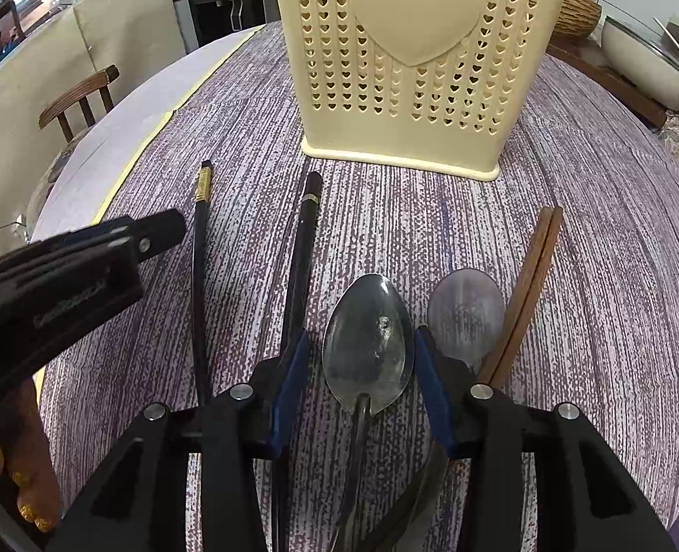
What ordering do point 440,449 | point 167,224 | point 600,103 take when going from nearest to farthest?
point 440,449 → point 167,224 → point 600,103

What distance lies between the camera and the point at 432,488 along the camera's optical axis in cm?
9.2

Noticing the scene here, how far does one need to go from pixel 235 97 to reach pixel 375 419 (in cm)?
27.9

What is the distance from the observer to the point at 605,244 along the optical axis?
0.454ft

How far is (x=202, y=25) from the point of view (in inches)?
23.69

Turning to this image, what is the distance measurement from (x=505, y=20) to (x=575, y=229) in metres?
0.130

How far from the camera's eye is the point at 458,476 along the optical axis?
0.309 feet

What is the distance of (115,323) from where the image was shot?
0.446ft

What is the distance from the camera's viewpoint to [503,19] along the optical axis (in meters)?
0.079

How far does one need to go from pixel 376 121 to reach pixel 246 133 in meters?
0.107

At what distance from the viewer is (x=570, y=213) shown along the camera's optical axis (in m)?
0.151

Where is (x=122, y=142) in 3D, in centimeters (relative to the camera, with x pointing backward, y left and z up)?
(-22.5, 22.1, 12.8)

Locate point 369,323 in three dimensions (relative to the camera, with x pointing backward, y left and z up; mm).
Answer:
(-110, -11, -17)

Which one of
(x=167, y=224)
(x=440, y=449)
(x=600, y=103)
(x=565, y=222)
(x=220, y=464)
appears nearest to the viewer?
(x=220, y=464)

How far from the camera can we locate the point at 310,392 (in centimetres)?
11.7

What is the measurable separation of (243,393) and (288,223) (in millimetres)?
102

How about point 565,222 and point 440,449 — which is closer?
point 440,449

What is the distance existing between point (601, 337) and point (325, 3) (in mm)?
214

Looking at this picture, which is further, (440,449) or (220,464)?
(440,449)

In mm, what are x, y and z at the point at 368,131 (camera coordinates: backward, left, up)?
(-160, -16, 83)

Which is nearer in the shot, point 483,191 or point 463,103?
point 463,103

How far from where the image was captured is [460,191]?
163 millimetres

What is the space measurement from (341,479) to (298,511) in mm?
23
